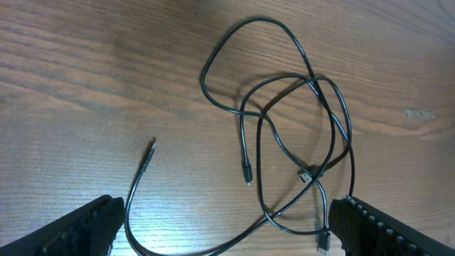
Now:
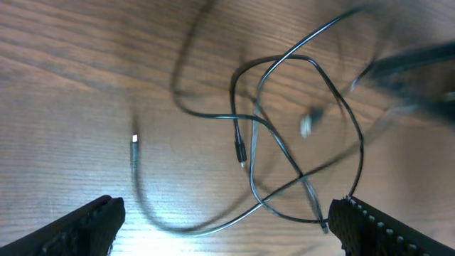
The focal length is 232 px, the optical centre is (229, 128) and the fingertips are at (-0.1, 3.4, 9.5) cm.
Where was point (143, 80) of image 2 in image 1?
[136, 99]
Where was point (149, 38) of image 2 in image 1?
[142, 58]
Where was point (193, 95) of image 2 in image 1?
[185, 112]
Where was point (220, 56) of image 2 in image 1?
[211, 75]
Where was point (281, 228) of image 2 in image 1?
[277, 242]
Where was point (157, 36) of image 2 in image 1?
[150, 57]
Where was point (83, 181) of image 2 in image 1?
[76, 201]
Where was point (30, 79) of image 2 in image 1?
[25, 101]
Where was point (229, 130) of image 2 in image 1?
[222, 145]
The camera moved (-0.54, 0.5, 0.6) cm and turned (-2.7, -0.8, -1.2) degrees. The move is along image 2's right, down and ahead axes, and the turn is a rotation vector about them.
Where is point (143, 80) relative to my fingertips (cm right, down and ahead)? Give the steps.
In image 1: (136, 99)
Lens distortion: small
Corrected for the turn = (136, 99) rotated by (2.7, 0.8, 1.2) degrees = (140, 86)
Disparity in y = 86 − 80 = 6 px, too small to triangulate
Depth ≈ 23.4 cm
Right of the camera = (x − centre x) × depth ÷ focal length = (143 − 229) × 23.4 ÷ 232 = -8.7 cm
Down from the camera = (y − centre y) × depth ÷ focal length = (80 − 128) × 23.4 ÷ 232 = -4.8 cm
From the fingertips = (right, down, depth) − fingertips = (-8.7, -4.8, 23.4) − (-0.1, 3.4, 9.5) = (-8.6, -8.2, 13.9) cm
Would closing now pinch that exact spot? no
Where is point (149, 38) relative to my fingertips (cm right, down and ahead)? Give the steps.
In image 1: (142, 58)
Lens distortion: small
Corrected for the turn = (142, 58) rotated by (2.7, 0.8, 1.2) degrees = (146, 44)
Disparity in y = 44 − 38 = 6 px, too small to triangulate
Depth ≈ 23.4 cm
Right of the camera = (x − centre x) × depth ÷ focal length = (149 − 229) × 23.4 ÷ 232 = -8.1 cm
Down from the camera = (y − centre y) × depth ÷ focal length = (38 − 128) × 23.4 ÷ 232 = -9.1 cm
From the fingertips = (right, down, depth) − fingertips = (-8.1, -9.1, 23.4) − (-0.1, 3.4, 9.5) = (-8.0, -12.5, 13.9) cm
Would closing now pinch that exact spot? no
